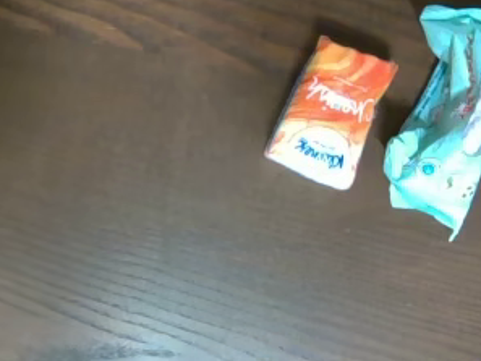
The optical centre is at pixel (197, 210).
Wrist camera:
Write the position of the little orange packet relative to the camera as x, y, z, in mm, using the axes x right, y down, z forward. (67, -44, 285)
